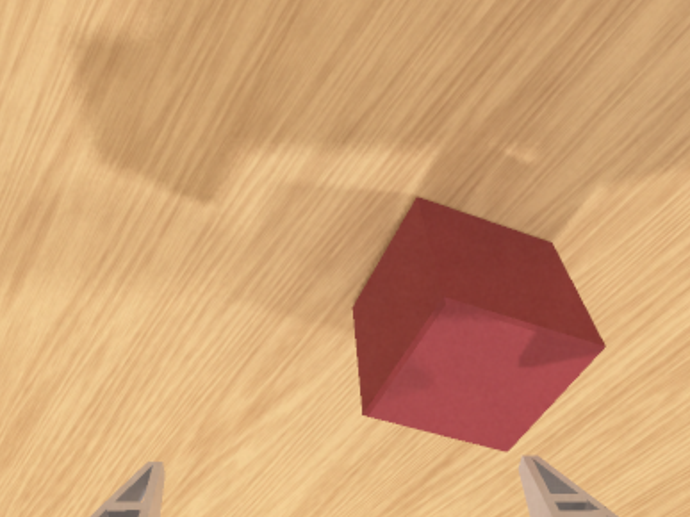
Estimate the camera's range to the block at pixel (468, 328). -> Somewhere near 147 millimeters.
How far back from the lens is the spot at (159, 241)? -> About 179 millimeters.
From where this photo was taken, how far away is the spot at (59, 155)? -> The camera is 161 millimeters from the spot at (59, 155).
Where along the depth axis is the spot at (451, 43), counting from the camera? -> Estimated at 150 millimeters.
